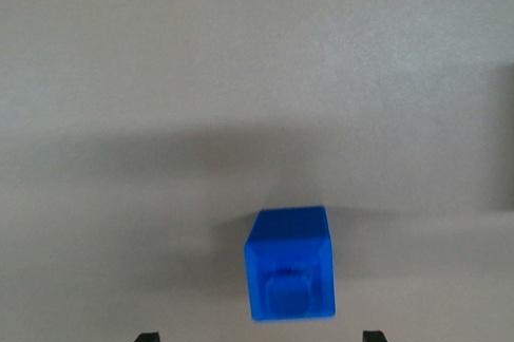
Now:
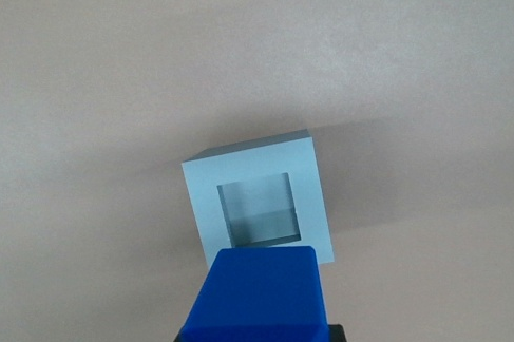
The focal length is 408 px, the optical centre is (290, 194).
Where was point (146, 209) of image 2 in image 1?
[434, 130]
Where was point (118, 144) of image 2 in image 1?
[424, 29]
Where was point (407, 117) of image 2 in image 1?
out of view
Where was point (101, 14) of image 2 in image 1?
out of view
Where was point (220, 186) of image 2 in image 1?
out of view
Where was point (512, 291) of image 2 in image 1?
out of view
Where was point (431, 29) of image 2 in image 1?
out of view
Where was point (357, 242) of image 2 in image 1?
out of view
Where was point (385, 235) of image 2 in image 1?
out of view
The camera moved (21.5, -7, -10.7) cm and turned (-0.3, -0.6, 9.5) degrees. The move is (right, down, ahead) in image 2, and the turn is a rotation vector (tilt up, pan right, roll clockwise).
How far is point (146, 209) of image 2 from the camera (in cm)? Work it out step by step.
Match in image 1: (434, 130)
Lens distortion: small
Without the rotation = (434, 130) rotated by (0.3, 0.6, -9.5) degrees = (426, 104)
Disparity in x = 426 - 146 = 280 px
Pixels from centre = 426 - 290 = 136 px
Depth = (focal length · move right - pixels from centre · move ahead) / disparity = (408 · 21.5 - 136 · (-10.7)) / 280 = (8772 - (-1455.2)) / 280 = 10227.2 / 280 = 36.5 cm
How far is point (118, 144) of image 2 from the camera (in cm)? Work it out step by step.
Match in image 1: (424, 29)
Lens distortion: small
Without the rotation = (424, 29) rotated by (0.3, 0.6, -9.5) degrees = (400, 6)
Disparity in x = 400 - 118 = 282 px
Pixels from centre = 400 - 290 = 110 px
Depth = (focal length · move right - pixels from centre · move ahead) / disparity = (408 · 21.5 - 110 · (-10.7)) / 282 = (8772 - (-1177)) / 282 = 9949 / 282 = 35.3 cm
